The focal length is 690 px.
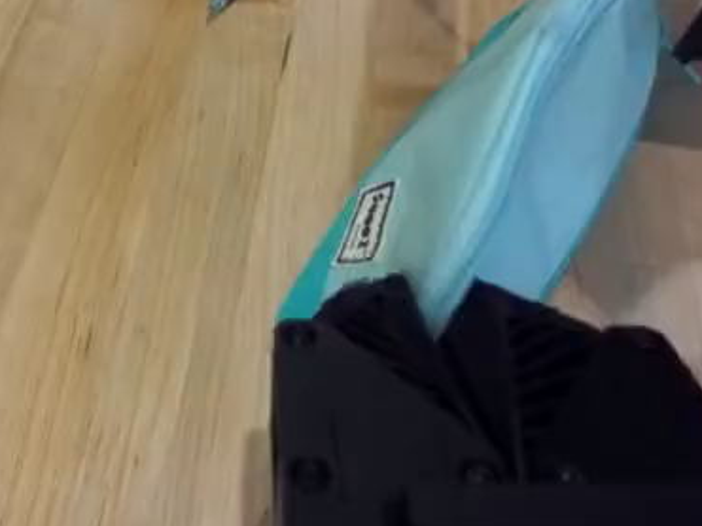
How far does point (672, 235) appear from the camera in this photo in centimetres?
31.2

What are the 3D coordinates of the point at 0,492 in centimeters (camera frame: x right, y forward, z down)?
(-12.0, 22.6, 7.9)

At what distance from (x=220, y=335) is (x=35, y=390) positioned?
72 mm

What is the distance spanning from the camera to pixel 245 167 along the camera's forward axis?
0.30m

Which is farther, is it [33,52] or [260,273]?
[33,52]

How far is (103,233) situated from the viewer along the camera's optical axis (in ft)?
0.92

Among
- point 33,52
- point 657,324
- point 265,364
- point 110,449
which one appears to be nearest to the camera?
point 110,449

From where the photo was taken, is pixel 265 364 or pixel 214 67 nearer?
pixel 265 364

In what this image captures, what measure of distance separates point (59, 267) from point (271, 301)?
0.09m

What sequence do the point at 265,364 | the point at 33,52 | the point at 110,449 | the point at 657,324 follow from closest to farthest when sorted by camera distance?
1. the point at 110,449
2. the point at 265,364
3. the point at 657,324
4. the point at 33,52

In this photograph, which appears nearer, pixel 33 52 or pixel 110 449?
pixel 110 449

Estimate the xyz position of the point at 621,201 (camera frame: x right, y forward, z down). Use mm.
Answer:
(116, 318, -27)

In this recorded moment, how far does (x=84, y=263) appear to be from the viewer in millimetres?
271

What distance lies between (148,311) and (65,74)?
0.14m

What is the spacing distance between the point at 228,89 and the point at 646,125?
0.20 m

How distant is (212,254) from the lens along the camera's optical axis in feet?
0.92

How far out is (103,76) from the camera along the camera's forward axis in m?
0.32

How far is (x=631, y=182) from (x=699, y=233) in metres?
0.03

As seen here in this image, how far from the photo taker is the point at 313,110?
0.33 metres

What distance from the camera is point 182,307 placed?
10.53 inches

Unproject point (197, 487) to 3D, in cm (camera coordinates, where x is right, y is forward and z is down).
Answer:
(-5.3, 23.6, 7.8)

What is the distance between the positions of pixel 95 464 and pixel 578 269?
0.20 meters

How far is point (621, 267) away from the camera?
0.30 metres
